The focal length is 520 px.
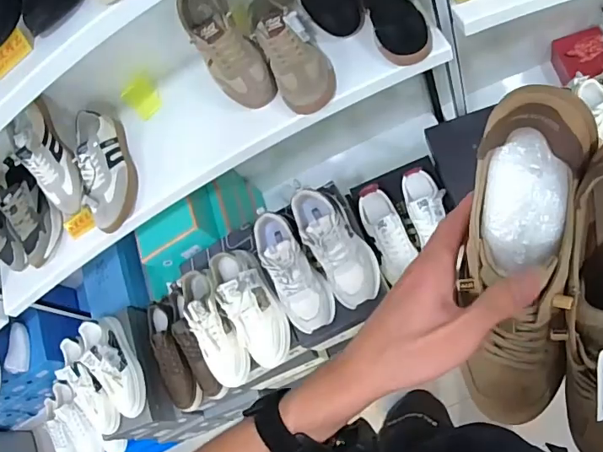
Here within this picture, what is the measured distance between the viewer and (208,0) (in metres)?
0.91

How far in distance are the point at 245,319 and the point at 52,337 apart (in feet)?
2.56

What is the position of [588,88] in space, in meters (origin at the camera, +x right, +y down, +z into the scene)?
(0.588, -0.321, 0.964)

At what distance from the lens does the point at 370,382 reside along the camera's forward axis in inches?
12.24

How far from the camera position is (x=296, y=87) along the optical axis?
87.6 cm

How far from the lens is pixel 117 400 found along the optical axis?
3.843 feet

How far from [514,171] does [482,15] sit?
0.65 meters

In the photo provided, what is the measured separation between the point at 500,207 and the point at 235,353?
0.86 m

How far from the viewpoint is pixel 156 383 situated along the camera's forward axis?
125.5 centimetres

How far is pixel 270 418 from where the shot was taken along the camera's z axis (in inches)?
13.01

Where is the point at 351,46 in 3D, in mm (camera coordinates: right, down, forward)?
(81, -341, 941)

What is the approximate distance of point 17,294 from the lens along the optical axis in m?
1.07

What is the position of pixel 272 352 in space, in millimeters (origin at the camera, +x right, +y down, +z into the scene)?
(-65, 262, 1066)

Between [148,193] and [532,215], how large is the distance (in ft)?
2.77

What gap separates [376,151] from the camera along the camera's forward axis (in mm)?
1639

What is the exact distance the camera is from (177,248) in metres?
1.22
